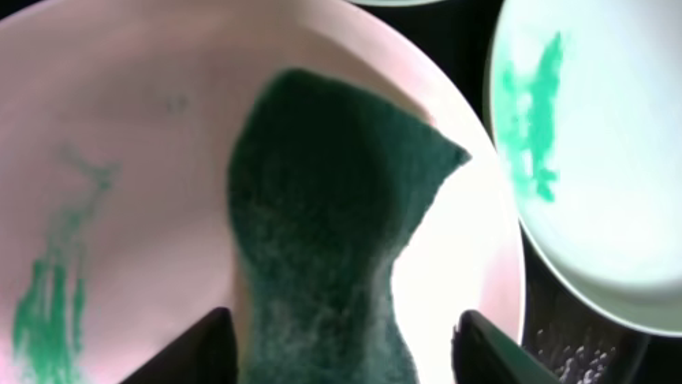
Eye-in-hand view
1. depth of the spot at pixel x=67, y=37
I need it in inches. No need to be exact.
Around 4 inches.
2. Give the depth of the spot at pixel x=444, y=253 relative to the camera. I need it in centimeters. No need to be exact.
Roughly 16 centimeters.
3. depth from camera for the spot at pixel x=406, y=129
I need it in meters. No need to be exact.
The camera is 0.14 meters from the spot at pixel x=406, y=129.
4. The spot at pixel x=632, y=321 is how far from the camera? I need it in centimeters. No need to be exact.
18 centimeters.
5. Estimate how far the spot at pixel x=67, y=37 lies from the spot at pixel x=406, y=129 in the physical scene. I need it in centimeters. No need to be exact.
Just about 10 centimeters.
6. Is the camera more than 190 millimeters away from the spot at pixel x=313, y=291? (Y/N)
N
